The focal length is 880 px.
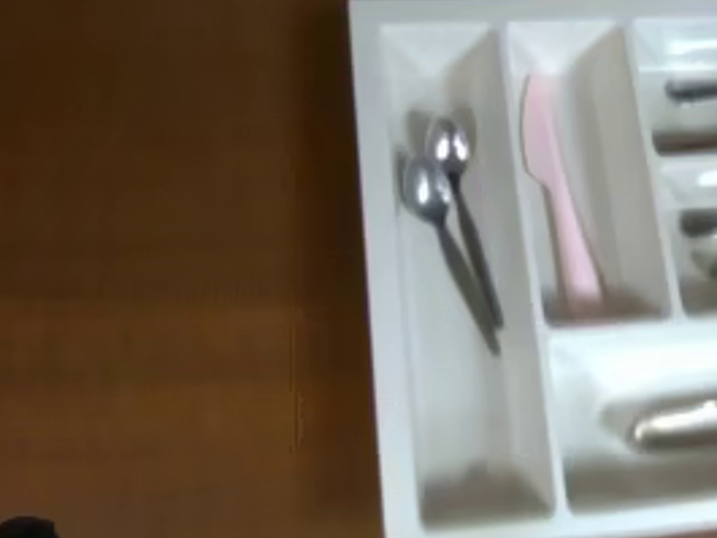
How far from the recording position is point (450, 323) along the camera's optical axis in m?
0.53

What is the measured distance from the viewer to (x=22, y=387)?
52.4 centimetres

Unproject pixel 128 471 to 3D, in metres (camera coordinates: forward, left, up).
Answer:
(0.510, 0.124, -0.112)

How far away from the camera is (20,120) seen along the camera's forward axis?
0.57 meters

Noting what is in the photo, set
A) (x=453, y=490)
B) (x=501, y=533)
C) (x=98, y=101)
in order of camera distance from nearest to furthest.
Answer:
(x=501, y=533) → (x=453, y=490) → (x=98, y=101)

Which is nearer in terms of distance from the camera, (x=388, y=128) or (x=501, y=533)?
(x=501, y=533)

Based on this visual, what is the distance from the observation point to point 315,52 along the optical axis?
58.8 centimetres

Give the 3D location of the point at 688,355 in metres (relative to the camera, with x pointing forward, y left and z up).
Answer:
(0.511, -0.200, -0.053)

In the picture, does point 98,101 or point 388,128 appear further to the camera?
point 98,101

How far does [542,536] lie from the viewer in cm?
44.7

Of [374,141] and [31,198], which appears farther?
[31,198]

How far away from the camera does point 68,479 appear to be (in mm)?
509

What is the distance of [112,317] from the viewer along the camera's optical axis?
21.08 inches

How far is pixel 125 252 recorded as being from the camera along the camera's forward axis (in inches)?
21.54

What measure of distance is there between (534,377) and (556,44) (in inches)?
8.70

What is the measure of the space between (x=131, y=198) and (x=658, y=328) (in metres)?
0.32

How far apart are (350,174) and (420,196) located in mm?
51

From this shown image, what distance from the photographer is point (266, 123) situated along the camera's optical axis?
572mm

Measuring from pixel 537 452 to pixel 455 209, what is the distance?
162 mm

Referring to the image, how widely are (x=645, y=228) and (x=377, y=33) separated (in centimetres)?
20.2

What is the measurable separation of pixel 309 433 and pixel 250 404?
3.8 centimetres

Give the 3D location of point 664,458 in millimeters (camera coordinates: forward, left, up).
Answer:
(502, -181, -113)

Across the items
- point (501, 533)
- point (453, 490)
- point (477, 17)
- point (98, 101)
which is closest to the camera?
point (501, 533)
